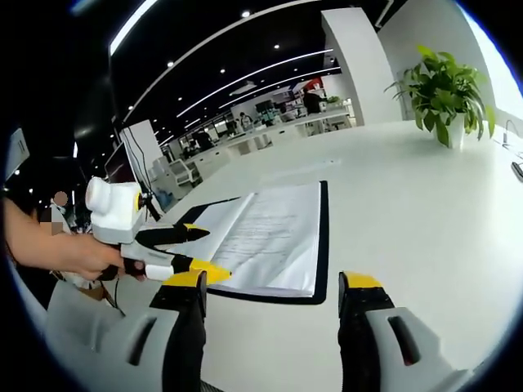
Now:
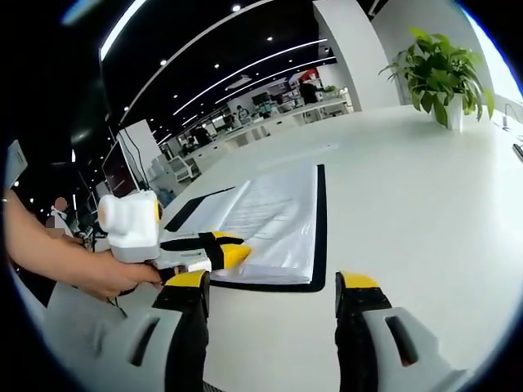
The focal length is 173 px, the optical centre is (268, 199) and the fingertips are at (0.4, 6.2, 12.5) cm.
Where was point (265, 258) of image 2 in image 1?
[269, 271]
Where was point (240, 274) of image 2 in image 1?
[245, 285]
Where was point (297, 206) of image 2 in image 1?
[301, 222]
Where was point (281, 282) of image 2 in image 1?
[285, 294]
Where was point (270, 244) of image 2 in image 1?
[274, 258]
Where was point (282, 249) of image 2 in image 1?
[285, 263]
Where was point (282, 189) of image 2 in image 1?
[286, 204]
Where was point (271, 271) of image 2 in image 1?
[275, 284]
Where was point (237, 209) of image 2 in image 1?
[241, 220]
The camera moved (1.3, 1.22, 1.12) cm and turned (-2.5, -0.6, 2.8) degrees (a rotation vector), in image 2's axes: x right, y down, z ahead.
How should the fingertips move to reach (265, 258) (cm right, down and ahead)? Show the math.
Same point in image 1: (269, 271)
Lens distortion: small
Without the rotation = (269, 271) rotated by (2.5, 0.6, -2.8) degrees = (274, 262)
Shift in x = 274 - 265 = 9 px, too small to triangulate
Depth ~ 20.8 cm
Right of the camera ~ -0.3 cm
Down from the camera ~ 7.4 cm
From the fingertips = (right, down, depth) - fingertips = (-0.3, 7.4, 20.8) - (0.4, 6.2, 12.5) = (-0.7, 1.2, 8.3) cm
If I closed now, would that point be between the fingertips? no
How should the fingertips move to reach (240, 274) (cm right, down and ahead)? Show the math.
Same point in image 1: (245, 285)
Lens distortion: too large to triangulate
Depth ~ 20.3 cm
Right of the camera ~ -3.5 cm
Down from the camera ~ 9.6 cm
From the fingertips = (right, down, depth) - fingertips = (-3.5, 9.6, 20.3) - (0.4, 6.2, 12.5) = (-3.9, 3.4, 7.8) cm
If I closed now, would that point be between the fingertips? no
